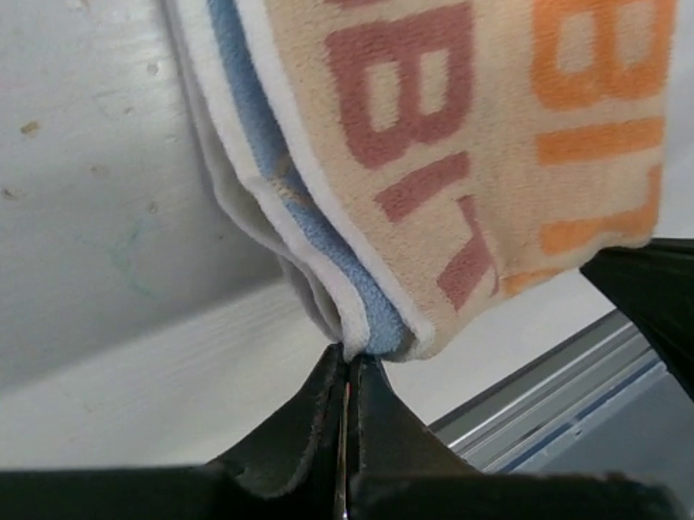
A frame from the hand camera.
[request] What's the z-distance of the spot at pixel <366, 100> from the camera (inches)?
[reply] Roughly 5.4 inches
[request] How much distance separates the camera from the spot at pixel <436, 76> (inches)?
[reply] Roughly 5.8 inches
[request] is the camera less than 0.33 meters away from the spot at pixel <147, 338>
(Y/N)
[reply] Y
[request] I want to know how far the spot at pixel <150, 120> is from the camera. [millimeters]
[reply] Roughly 130 millimeters
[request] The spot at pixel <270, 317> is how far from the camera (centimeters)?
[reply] Roughly 17.9 centimeters
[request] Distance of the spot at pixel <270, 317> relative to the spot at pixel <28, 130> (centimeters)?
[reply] Roughly 8.6 centimeters
